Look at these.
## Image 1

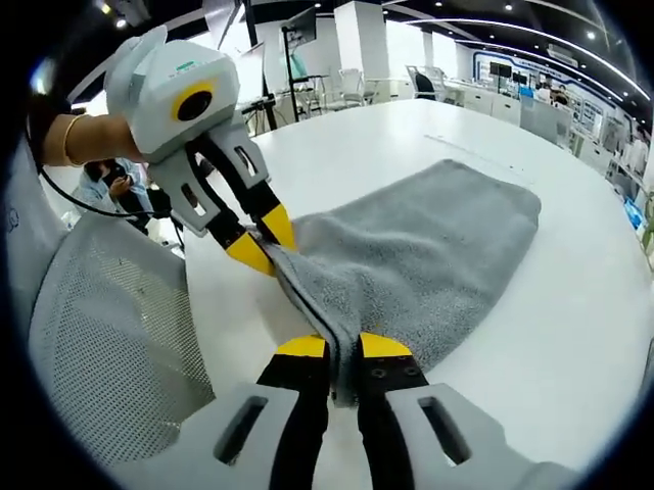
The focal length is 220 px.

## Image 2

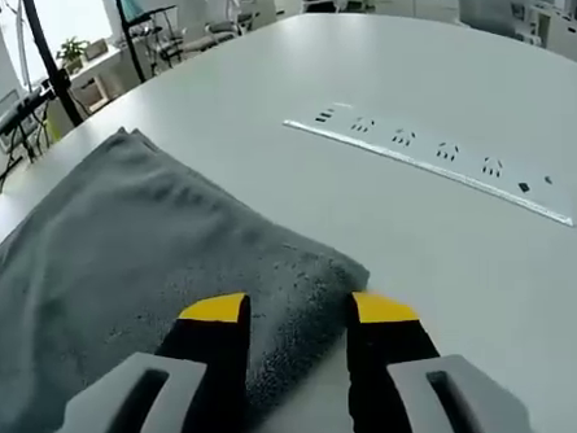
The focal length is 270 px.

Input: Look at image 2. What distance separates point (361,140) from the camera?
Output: Seen from the camera, point (361,140) lies at a depth of 0.230 meters.
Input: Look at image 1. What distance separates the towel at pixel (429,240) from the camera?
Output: The depth at the towel at pixel (429,240) is 0.201 meters.
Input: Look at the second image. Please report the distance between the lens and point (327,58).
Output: From where the picture was taken, point (327,58) is about 0.383 meters away.
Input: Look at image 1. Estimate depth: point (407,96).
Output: Along the camera's viewing axis, point (407,96) is 2.808 meters out.
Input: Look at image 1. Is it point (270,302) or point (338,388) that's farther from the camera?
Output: Of the two, point (270,302) and point (338,388), the farther is point (270,302).
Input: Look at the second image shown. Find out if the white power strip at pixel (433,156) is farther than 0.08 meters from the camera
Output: Yes.
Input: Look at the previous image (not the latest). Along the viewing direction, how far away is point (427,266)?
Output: The estimated depth of point (427,266) from the camera is 0.179 meters.
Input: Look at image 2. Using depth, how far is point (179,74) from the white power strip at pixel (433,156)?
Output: A string stretched from point (179,74) to the white power strip at pixel (433,156) would measure 0.515 meters.
